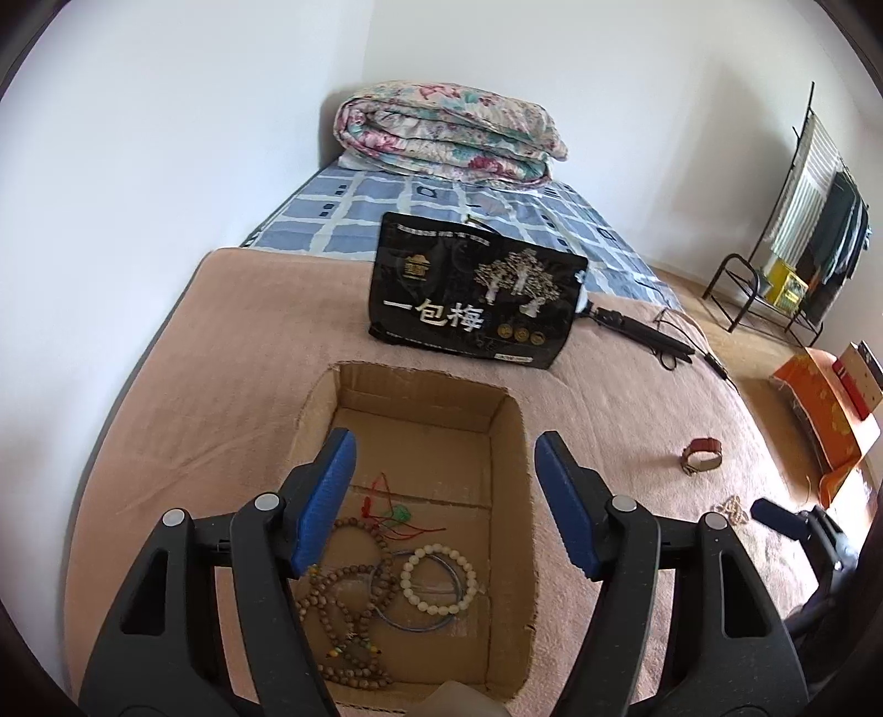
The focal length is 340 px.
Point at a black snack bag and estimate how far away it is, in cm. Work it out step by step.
Pixel: (452, 287)
Endpoints: (373, 274), (575, 309)
Size in pixels = sqrt((575 - 373)^2 + (309 - 274)^2) = 205 px
Actual size ≈ 23.2 cm
Distance = focal length * actual size / size in pixels = 340 * 23.2 / 205 = 38.5 cm
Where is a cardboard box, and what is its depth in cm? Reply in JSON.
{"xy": [446, 439], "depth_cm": 31.6}
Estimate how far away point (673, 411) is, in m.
0.409
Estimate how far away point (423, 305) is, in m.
0.371
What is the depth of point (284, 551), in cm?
6.0
